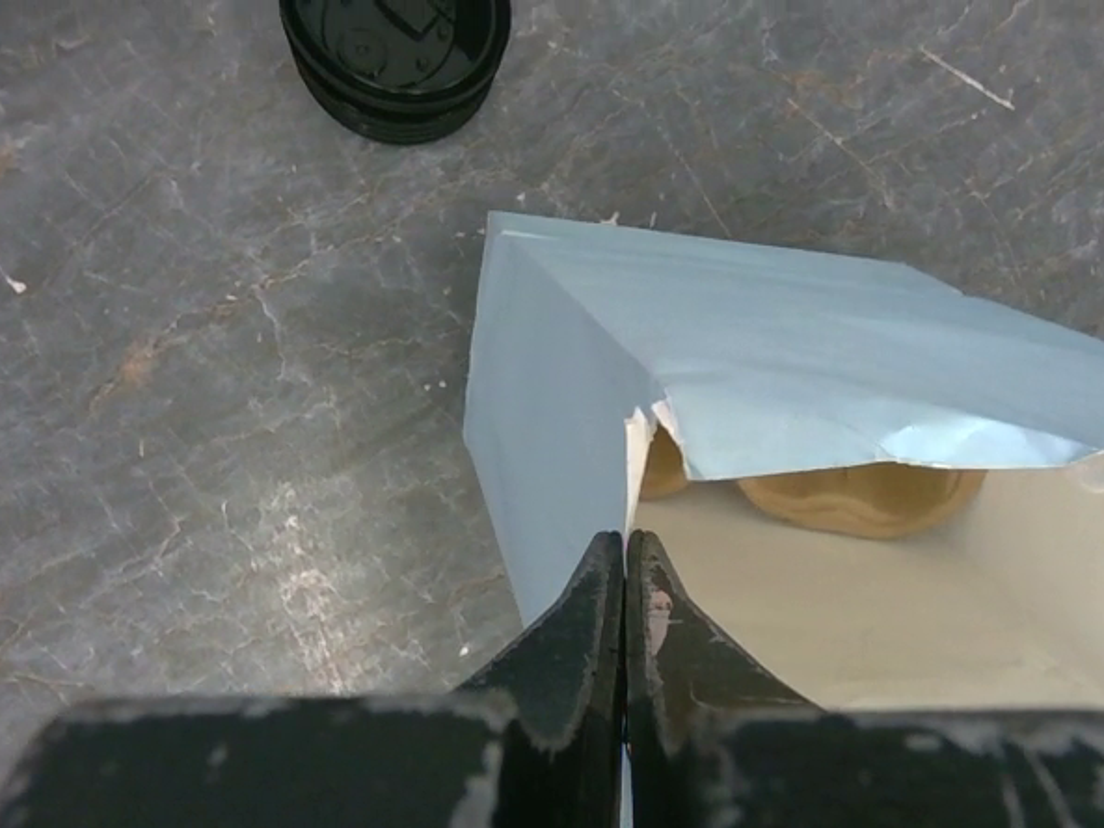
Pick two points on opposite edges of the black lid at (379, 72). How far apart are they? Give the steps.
Real size ≈ 7.9 cm
Opposite edges: (298, 72), (494, 72)
Apparent size = 494 - 298 = 196 px
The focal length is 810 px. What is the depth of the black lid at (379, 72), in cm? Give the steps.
Depth = focal length × real size / apparent size = 810 × 7.9 / 196 = 32.6 cm
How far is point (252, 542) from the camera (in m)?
0.374
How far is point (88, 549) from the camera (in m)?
0.357
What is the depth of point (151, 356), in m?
0.361
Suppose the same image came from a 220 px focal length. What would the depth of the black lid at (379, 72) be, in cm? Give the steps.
Depth = focal length × real size / apparent size = 220 × 7.9 / 196 = 8.9 cm
